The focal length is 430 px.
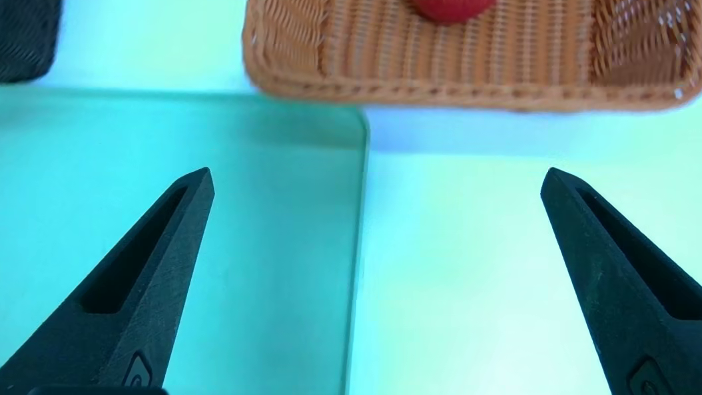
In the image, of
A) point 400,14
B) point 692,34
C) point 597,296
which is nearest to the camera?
point 597,296

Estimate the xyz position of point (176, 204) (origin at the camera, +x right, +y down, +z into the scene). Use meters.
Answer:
(-0.042, 0.002, 0.101)

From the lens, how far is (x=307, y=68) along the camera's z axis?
35.7cm

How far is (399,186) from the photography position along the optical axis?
356 mm

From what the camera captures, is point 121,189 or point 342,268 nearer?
point 342,268

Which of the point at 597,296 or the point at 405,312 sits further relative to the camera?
the point at 405,312

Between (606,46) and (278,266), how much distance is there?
31.0 cm

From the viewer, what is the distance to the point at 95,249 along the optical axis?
1.208 feet

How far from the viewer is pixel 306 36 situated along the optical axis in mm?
355

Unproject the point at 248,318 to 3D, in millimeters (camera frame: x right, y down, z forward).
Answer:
(-83, 97, 343)

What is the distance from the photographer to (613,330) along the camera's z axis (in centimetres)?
8.7

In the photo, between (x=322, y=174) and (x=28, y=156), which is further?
(x=28, y=156)

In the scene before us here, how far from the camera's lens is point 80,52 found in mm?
416

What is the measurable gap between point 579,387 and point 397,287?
146mm

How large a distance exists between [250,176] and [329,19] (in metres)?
0.152

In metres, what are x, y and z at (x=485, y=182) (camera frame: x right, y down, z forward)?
(0.108, -0.012, 0.350)

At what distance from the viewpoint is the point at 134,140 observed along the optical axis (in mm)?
386

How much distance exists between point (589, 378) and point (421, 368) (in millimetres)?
119

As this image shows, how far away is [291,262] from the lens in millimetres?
350

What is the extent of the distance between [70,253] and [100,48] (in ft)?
0.655

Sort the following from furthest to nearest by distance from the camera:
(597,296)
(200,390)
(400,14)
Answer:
1. (400,14)
2. (200,390)
3. (597,296)

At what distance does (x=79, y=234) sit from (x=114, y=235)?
3.4 centimetres

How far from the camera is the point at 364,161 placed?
1.183 ft
